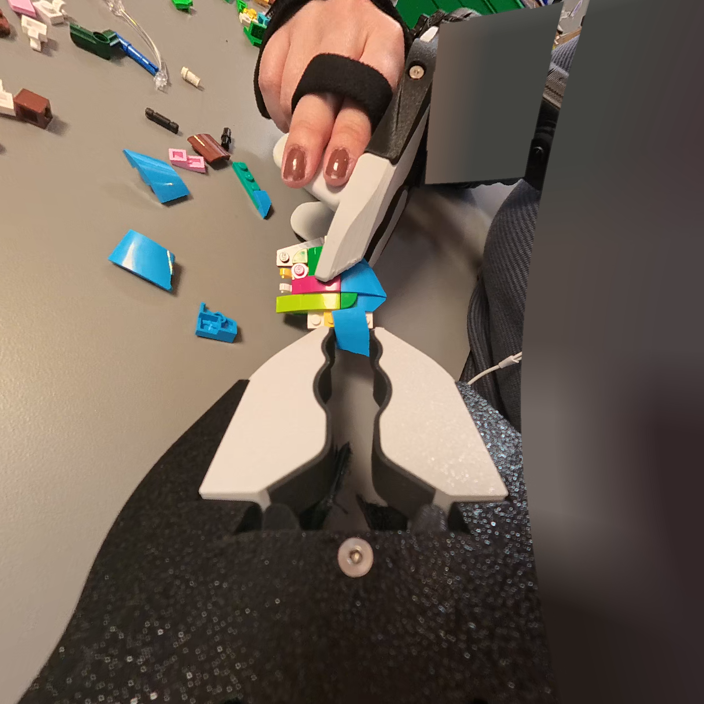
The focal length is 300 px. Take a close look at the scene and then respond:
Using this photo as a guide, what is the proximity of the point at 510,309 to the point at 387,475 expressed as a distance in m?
0.185

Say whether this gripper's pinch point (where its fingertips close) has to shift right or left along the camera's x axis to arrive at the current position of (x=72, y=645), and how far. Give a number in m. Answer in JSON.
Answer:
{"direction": "left", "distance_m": 0.041}

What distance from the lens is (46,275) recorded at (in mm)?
109

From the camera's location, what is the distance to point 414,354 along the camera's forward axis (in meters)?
0.108

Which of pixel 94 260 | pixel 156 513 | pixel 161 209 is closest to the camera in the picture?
pixel 156 513

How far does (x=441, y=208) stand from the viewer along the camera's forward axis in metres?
0.323

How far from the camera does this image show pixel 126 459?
101 mm

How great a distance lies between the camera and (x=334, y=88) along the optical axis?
12.3cm

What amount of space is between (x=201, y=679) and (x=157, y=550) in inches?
0.92

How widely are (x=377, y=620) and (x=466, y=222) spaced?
0.378 metres

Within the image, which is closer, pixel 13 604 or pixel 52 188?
pixel 13 604

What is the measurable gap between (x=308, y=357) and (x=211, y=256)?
0.283ft

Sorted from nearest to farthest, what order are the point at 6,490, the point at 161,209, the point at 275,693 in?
the point at 275,693 < the point at 6,490 < the point at 161,209

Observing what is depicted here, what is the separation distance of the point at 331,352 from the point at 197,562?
0.259ft

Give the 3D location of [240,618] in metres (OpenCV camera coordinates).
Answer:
(-0.016, 0.039, 0.043)

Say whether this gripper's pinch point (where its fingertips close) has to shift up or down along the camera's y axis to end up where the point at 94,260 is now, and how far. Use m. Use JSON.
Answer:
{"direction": "up", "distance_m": 0.027}

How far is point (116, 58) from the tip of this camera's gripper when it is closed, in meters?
0.202

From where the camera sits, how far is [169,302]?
129mm

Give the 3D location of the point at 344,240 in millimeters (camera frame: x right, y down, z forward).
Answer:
(-3, -48, 128)

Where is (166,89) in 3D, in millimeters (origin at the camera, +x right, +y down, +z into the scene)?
(-110, -155, 175)

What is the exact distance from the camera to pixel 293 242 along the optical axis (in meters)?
0.183

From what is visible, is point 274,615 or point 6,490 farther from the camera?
point 6,490

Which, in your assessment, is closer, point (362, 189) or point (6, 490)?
point (6, 490)

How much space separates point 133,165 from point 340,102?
3.92 inches

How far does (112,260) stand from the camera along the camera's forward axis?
11.9cm

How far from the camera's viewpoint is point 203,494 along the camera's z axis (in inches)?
2.46

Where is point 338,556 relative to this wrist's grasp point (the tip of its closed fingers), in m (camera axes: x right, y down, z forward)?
(-0.003, 0.044, -0.094)
